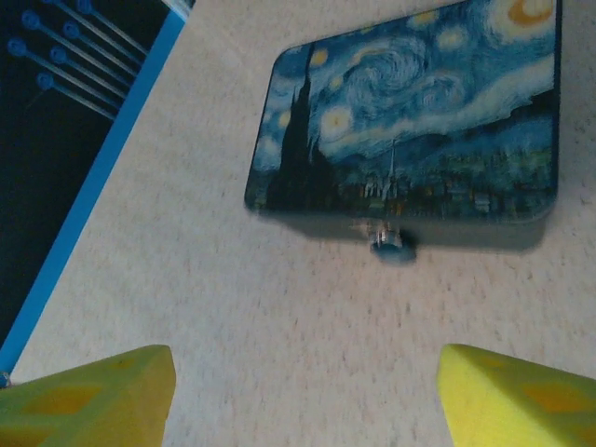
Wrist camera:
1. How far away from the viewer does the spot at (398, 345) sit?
about 9.5 inches
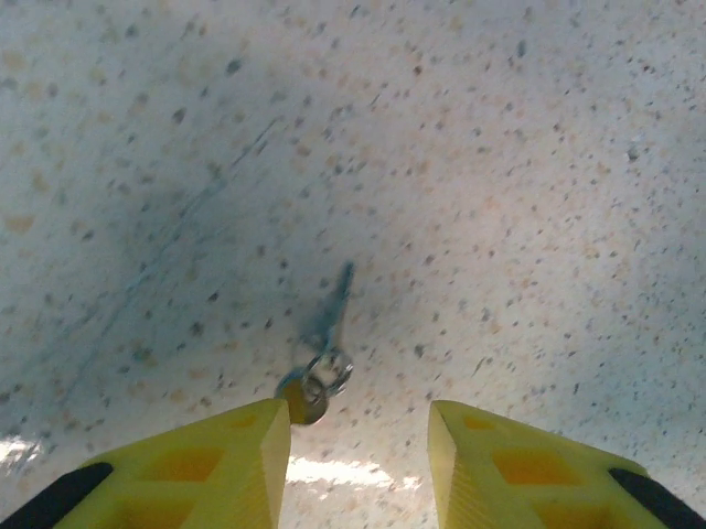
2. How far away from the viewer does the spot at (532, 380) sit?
about 6.1 inches
